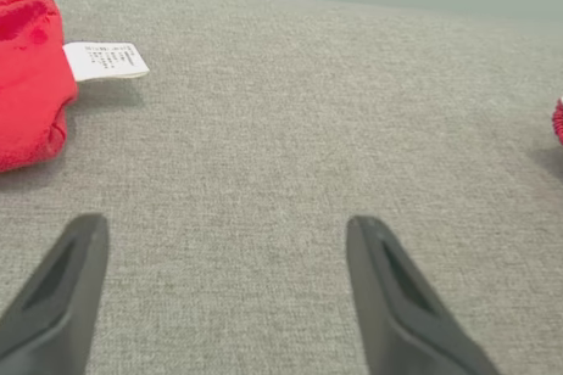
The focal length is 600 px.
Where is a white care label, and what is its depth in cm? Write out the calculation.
Pixel: (98, 60)
Endpoints: (68, 61), (143, 61)
Apparent size = 143 - 68 = 75 px
Actual size ~ 3.1 cm
Depth = focal length * actual size / apparent size = 600 * 3.1 / 75 = 24.8 cm
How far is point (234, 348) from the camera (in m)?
0.177
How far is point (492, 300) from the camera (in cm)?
20.2
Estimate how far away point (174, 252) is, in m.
0.200
